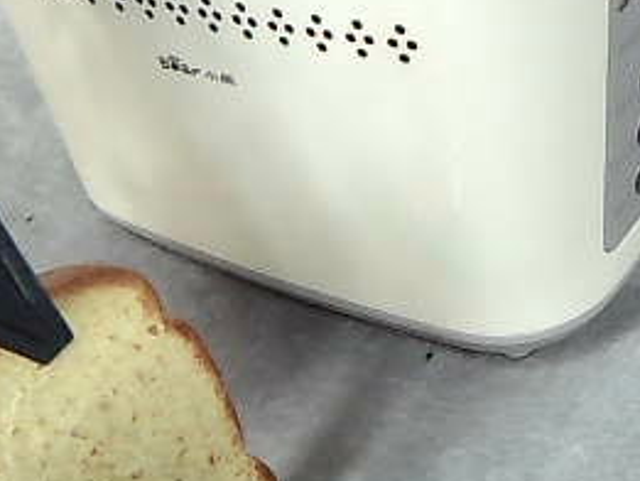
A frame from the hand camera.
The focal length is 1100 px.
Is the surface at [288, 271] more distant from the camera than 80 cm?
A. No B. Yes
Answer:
A
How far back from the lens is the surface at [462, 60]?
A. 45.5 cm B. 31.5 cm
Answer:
B
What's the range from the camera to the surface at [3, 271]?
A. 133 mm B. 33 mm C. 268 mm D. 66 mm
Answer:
C
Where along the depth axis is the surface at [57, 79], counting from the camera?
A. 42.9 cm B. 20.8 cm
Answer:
A
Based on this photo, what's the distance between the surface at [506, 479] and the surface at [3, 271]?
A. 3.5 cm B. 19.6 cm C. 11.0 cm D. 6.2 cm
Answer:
B
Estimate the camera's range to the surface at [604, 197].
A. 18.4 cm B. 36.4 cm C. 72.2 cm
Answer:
B
